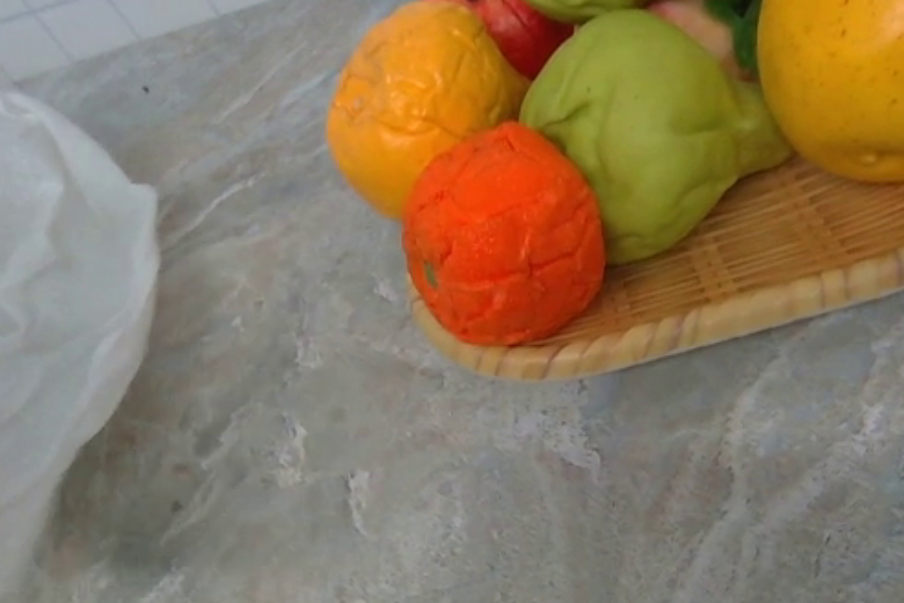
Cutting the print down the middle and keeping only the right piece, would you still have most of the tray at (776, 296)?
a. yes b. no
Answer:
a.
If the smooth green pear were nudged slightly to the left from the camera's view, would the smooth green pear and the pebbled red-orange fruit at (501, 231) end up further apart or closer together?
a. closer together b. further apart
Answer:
a.
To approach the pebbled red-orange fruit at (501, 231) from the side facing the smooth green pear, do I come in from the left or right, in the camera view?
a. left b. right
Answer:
b.
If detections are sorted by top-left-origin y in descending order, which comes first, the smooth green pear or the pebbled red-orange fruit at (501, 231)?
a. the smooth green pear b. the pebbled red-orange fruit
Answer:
b.
